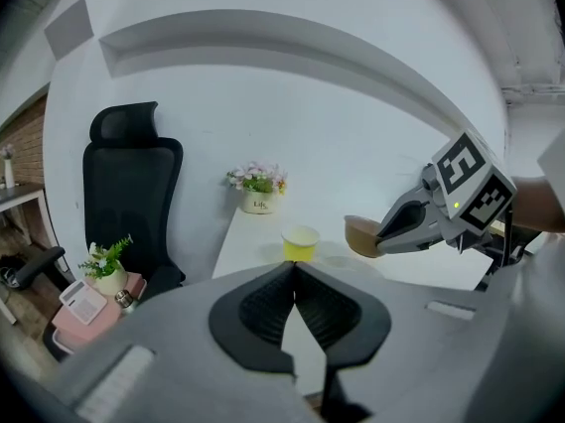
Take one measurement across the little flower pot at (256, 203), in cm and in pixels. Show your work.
Physical size ≈ 12.5 cm
Edges: (242, 201), (276, 204)
Size in the image = √((276 − 242)² + (204 − 201)²) = 34 px
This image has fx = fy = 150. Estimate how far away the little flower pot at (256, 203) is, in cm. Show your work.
Depth = focal length × physical size / size in the image = 150 × 12.5 / 34 = 55.1 cm
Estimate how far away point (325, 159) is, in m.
0.652
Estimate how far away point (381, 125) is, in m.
0.680
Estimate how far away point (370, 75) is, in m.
0.608
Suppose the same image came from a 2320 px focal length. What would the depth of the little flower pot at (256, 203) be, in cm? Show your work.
Depth = focal length × physical size / size in the image = 2320 × 12.5 / 34 = 852.9 cm
